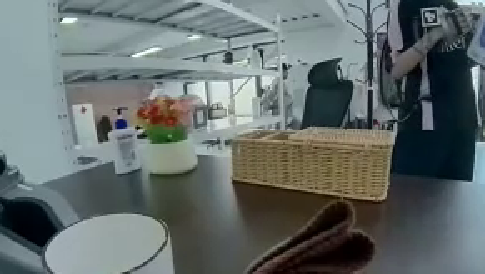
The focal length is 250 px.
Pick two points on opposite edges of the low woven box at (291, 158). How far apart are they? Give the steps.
Physical span ~ 28.8 cm
Opposite edges: (234, 154), (389, 167)
Apparent span = sqrt((389 - 234)**2 + (167 - 154)**2) = 156 px
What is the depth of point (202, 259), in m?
0.275
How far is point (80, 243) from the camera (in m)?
0.141
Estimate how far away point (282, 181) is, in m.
0.468
